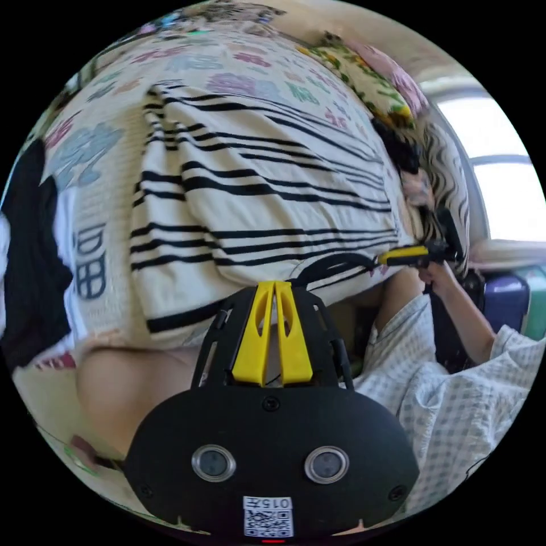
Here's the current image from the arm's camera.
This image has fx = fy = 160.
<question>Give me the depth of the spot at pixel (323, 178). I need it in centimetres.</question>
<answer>I'd say 24.9 cm.</answer>
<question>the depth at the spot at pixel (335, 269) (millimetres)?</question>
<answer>Roughly 278 mm.</answer>
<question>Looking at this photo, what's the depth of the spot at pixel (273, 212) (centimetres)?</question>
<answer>That's 20.1 cm.</answer>
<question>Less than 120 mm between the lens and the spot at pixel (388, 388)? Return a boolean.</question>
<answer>false</answer>
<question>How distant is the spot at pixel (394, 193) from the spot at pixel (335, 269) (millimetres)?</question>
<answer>It's about 551 mm.</answer>
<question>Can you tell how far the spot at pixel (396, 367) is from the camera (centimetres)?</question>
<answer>26.1 cm or so.</answer>
